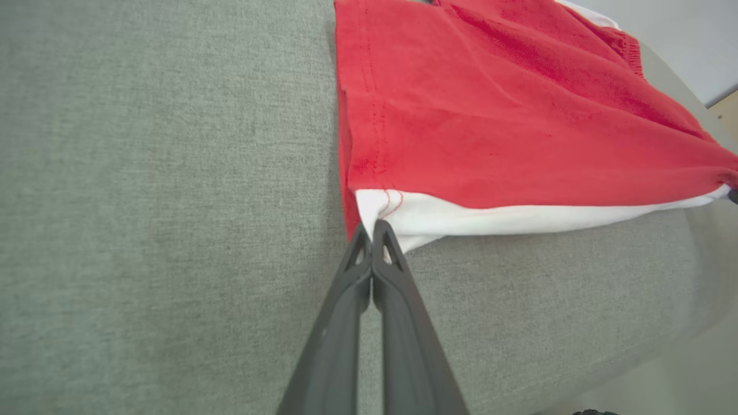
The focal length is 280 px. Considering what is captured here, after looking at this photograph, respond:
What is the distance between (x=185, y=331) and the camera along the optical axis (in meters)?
0.091

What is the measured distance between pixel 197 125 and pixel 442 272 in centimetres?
12.1

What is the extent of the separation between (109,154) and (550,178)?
0.206 m

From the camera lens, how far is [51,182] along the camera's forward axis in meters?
0.091

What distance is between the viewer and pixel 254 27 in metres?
0.142

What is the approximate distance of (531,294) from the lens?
0.470 ft

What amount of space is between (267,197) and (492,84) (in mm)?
145

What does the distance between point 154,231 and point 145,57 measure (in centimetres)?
7.8

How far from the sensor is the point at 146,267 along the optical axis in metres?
0.093

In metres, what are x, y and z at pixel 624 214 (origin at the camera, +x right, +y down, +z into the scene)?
(0.157, 0.009, 0.168)

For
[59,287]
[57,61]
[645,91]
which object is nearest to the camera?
[59,287]

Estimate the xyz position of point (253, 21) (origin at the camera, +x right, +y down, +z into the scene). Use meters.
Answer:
(-0.059, -0.092, 0.144)

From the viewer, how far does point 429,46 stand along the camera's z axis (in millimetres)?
160

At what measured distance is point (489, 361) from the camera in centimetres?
12.6

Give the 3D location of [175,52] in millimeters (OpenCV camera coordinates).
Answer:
(-85, -66, 123)

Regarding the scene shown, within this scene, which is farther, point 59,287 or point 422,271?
point 422,271

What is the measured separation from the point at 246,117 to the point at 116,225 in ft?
0.203

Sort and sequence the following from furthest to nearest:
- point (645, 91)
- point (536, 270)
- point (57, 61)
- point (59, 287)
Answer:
1. point (645, 91)
2. point (536, 270)
3. point (57, 61)
4. point (59, 287)

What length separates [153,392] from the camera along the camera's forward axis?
3.28 inches

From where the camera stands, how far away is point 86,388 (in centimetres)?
7.8

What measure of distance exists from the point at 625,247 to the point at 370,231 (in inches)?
7.41

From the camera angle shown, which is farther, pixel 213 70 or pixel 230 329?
pixel 213 70

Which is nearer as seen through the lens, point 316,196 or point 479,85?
point 316,196
